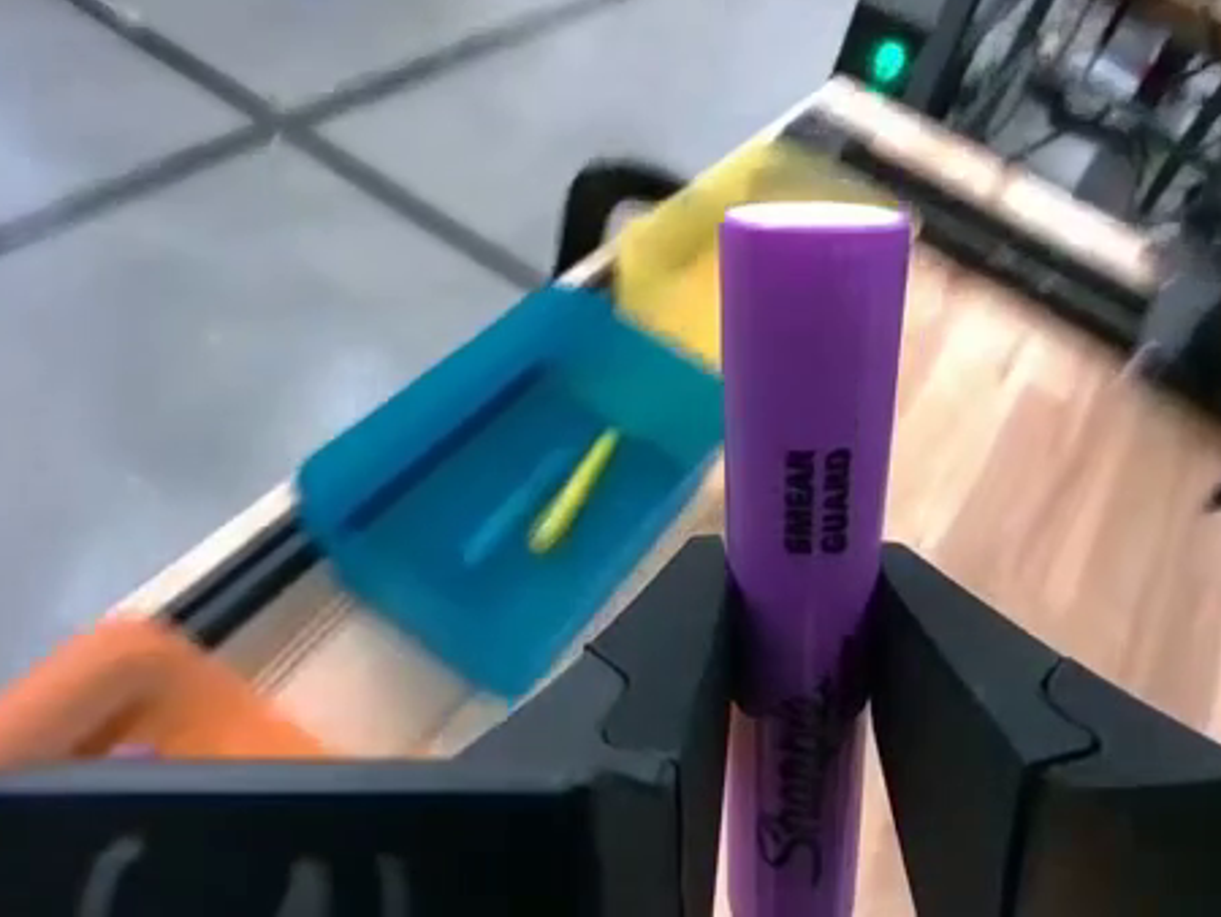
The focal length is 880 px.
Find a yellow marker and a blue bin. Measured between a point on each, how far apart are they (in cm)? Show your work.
Yellow marker: pixel (557, 514), depth ≈ 45.5 cm
Blue bin: pixel (427, 486), depth ≈ 45.1 cm
Gap across the image ≈ 6.8 cm
Depth gap = 45.5 - 45.1 = 0.4 cm
Straight-line distance = √(gap across the image² + depth gap²) = √(6.8² + 0.4²) = 6.8 cm
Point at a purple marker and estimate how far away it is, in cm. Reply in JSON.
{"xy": [812, 253], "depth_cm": 7.5}
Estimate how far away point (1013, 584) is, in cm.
50.8
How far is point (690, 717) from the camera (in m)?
0.06
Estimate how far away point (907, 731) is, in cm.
8.2
